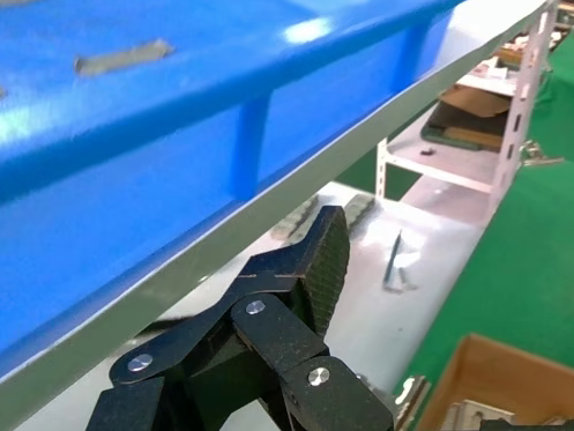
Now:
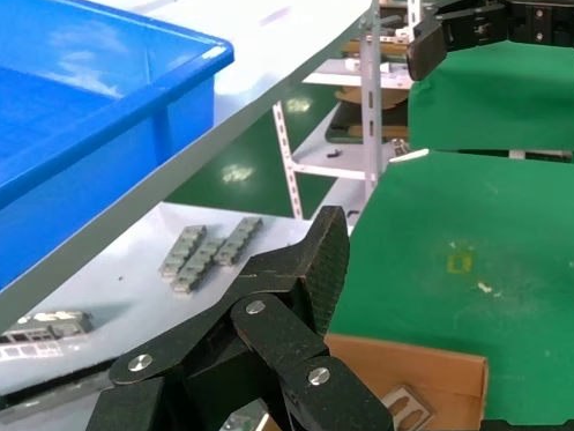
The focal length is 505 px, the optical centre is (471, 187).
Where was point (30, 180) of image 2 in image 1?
[327, 54]
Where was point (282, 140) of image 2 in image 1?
hidden
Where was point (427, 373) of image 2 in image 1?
out of view
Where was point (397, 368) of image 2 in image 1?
[557, 394]
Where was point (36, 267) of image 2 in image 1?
[291, 175]
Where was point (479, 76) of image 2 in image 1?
out of view
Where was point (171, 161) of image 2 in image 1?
[408, 90]
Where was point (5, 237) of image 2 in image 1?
[276, 124]
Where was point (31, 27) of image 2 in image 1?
out of view
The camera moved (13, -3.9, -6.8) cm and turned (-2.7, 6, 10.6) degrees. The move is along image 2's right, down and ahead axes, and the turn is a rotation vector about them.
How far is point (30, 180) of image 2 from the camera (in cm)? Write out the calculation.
Same point in image 1: (327, 54)
Lens distortion: too large to triangulate
Depth ≈ 23.3 cm
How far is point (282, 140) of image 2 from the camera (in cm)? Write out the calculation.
Same point in image 1: hidden, so can't triangulate
Depth ≈ 169.7 cm
